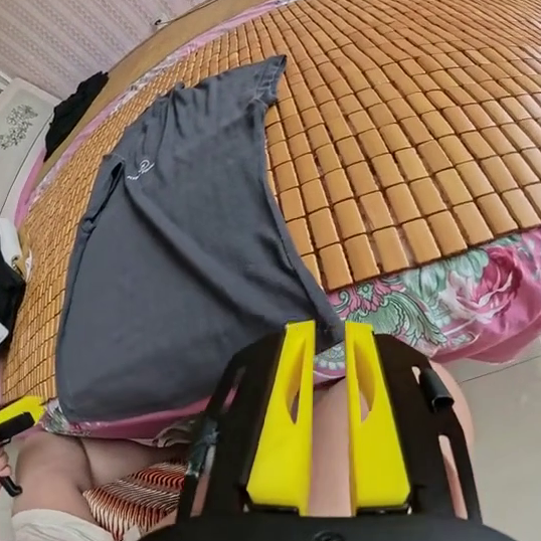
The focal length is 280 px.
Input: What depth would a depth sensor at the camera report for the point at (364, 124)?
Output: 27.9 centimeters
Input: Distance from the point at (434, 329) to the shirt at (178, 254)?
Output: 28.1 centimeters
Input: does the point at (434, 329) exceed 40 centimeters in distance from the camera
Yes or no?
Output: No
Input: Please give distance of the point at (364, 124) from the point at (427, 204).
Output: 12.6 centimeters
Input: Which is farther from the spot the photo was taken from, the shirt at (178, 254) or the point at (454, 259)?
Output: The shirt at (178, 254)
